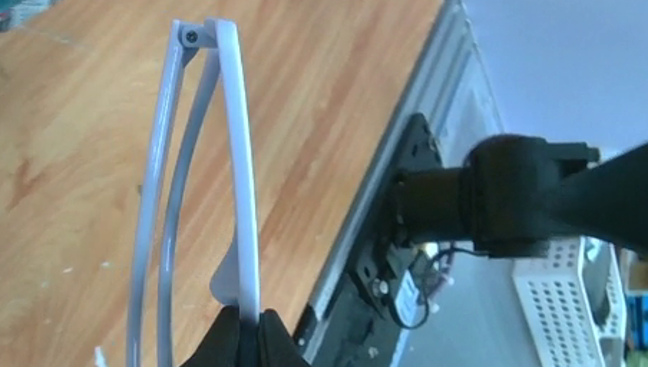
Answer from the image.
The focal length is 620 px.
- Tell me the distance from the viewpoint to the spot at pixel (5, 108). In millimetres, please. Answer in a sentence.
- The spot at pixel (5, 108) appears at a camera distance of 250 millimetres.
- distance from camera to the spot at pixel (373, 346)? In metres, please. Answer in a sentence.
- In camera coordinates, the spot at pixel (373, 346) has a depth of 0.492 metres.
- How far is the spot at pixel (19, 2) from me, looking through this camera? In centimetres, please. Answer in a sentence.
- Relative to the camera, the spot at pixel (19, 2) sits at a depth of 20.7 centimetres.
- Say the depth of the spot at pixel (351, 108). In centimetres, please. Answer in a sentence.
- The spot at pixel (351, 108) is at a depth of 50.7 centimetres.
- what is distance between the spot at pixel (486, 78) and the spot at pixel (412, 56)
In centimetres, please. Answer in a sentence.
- The actual distance between the spot at pixel (486, 78) and the spot at pixel (412, 56) is close to 21.8 centimetres.
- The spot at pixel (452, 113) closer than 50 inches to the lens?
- yes
